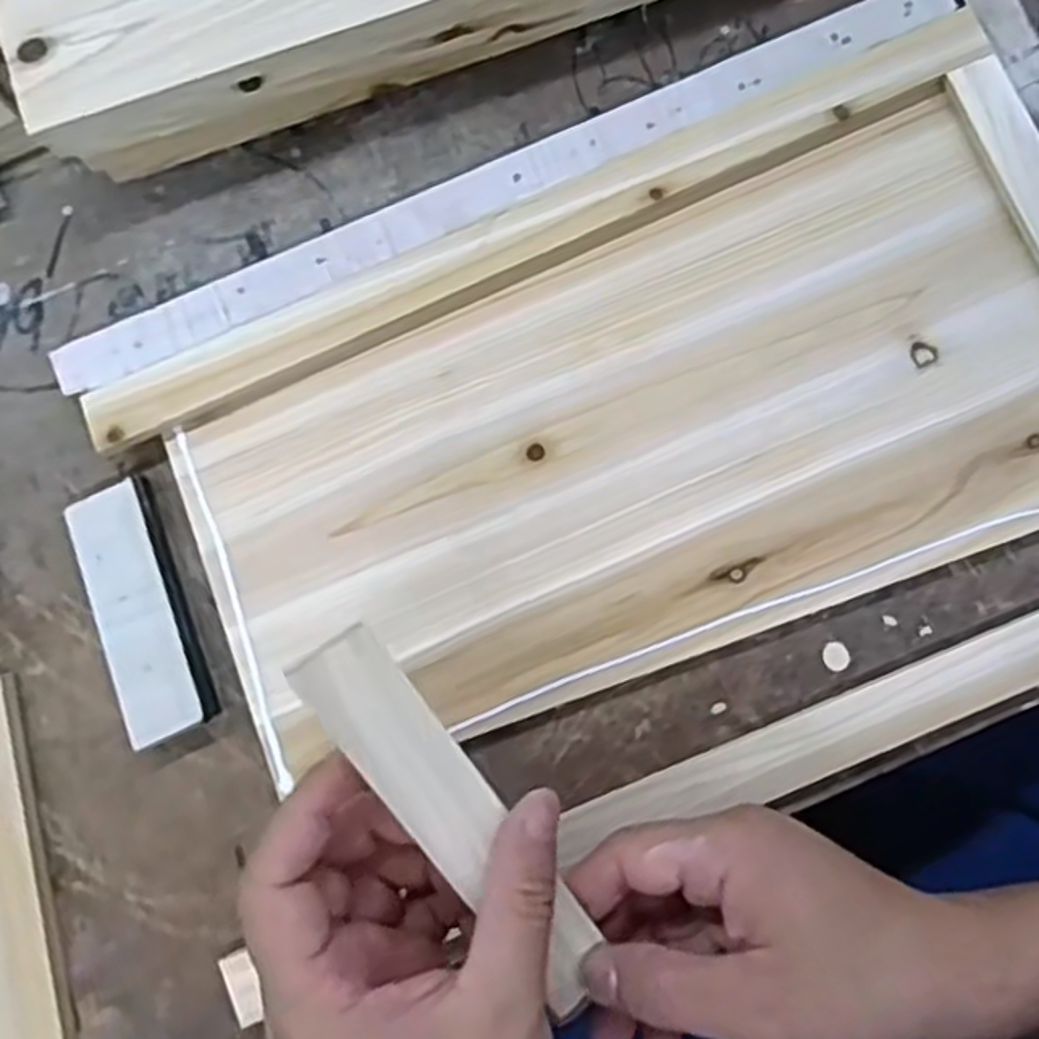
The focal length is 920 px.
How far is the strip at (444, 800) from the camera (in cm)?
30.2
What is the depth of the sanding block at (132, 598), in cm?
40.3
